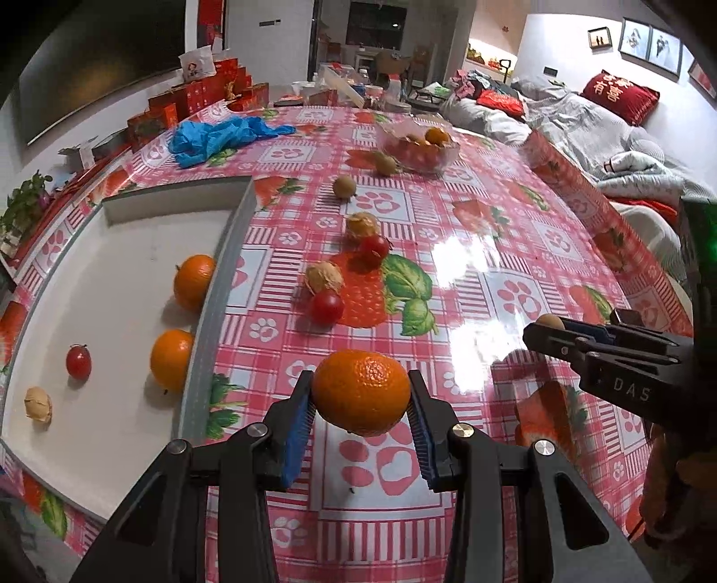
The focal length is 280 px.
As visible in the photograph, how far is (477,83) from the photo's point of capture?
5.935 feet

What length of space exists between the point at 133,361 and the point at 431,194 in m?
0.345

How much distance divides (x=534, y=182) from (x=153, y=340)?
61.4cm

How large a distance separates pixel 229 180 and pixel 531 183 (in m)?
0.502

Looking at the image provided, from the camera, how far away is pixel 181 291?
5.97 inches

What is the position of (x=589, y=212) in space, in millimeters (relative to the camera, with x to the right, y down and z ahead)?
(411, -170, 351)

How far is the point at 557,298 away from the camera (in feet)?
0.757

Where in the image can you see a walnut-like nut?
[38, 404]

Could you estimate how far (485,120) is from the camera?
57.13 inches

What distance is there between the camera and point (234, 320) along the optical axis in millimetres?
176

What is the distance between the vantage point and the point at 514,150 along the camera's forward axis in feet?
1.757

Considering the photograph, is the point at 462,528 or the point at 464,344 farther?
the point at 464,344

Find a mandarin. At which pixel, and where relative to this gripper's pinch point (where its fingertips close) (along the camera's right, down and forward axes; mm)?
[361,393], offset (0, -5, -39)

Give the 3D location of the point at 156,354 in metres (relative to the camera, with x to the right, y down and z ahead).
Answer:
(-0.111, 0.026, 0.118)

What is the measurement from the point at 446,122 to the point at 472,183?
455 millimetres

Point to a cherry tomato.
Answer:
(79, 361)

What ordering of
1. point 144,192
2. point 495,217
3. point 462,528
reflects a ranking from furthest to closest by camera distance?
1. point 495,217
2. point 144,192
3. point 462,528

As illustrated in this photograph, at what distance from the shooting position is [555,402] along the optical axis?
0.524 feet

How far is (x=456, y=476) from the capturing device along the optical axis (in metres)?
0.064

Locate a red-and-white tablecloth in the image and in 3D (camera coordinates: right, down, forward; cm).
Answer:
(516, 251), at (16.9, -6.0, 26.4)

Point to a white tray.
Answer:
[112,359]

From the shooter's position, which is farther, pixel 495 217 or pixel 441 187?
pixel 441 187

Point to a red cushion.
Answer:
[621, 97]
